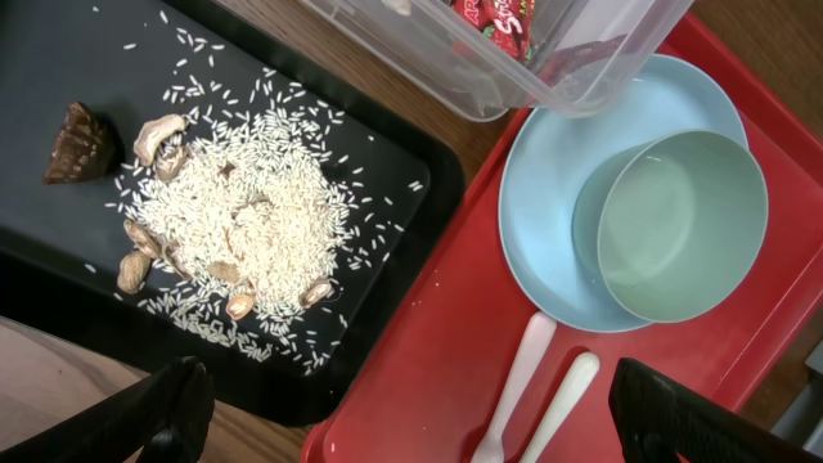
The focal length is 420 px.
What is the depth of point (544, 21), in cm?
25.4
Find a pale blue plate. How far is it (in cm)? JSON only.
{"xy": [673, 102], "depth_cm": 27.8}
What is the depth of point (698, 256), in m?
0.291
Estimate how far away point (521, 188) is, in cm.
27.4
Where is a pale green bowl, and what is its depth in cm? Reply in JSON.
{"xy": [673, 201], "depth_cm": 29.7}
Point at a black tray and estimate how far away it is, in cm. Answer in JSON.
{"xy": [61, 233], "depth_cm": 23.6}
